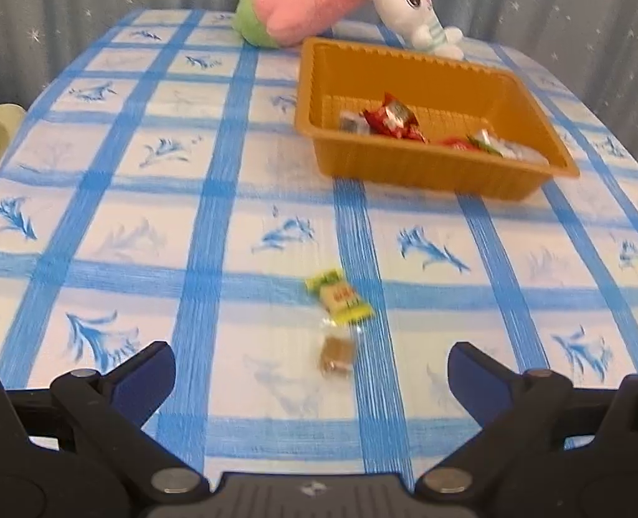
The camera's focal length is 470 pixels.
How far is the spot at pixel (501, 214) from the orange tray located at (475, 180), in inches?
1.7 inches
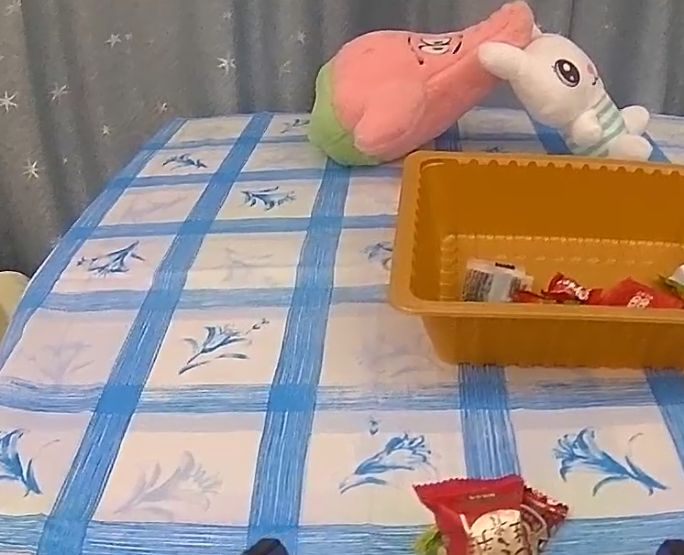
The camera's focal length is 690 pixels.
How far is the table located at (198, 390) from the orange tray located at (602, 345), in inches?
9.9 inches
